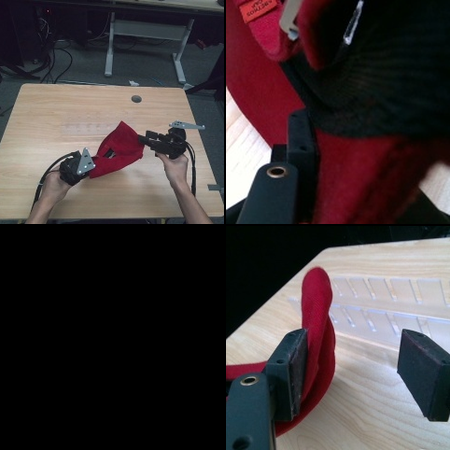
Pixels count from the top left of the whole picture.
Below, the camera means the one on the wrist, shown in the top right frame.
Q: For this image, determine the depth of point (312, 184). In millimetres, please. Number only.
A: 83
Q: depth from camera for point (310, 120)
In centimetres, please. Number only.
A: 10.4
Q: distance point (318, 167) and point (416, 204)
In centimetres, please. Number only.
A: 3.1
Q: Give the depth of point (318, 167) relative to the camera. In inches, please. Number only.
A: 3.3
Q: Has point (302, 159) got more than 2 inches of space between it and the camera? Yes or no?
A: yes
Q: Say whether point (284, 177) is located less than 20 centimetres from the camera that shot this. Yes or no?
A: yes
